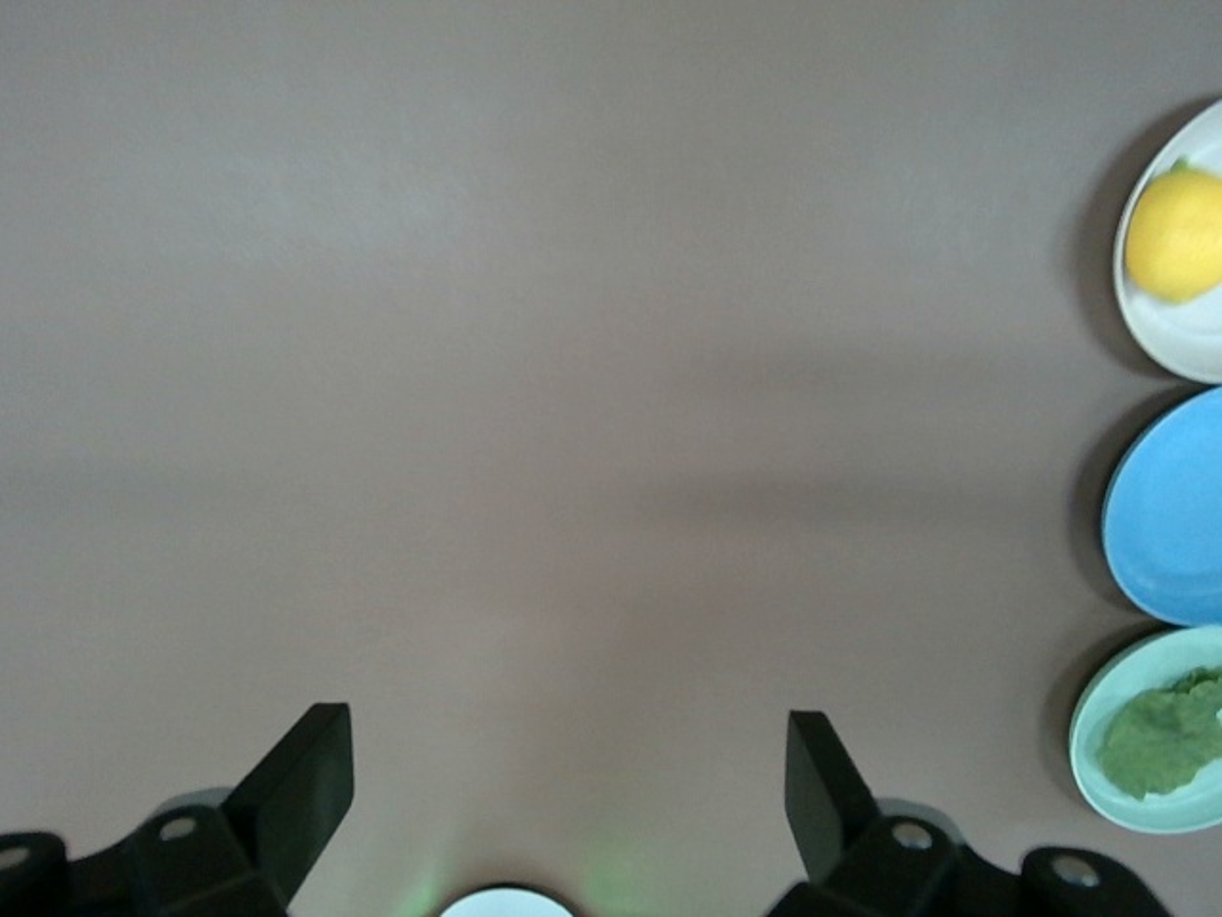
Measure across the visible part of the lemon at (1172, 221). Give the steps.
Real size: about 8.6 cm
Endpoints: (1172, 169), (1172, 302)
Size in the image = 302 - 169 = 133 px
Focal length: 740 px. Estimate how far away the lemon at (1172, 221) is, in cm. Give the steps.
Depth = focal length * real size / size in the image = 740 * 8.6 / 133 = 47.8 cm
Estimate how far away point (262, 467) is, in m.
0.545
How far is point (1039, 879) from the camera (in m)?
0.096
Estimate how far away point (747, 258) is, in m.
0.516
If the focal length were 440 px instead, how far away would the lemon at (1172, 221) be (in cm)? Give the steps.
Depth = focal length * real size / size in the image = 440 * 8.6 / 133 = 28.5 cm
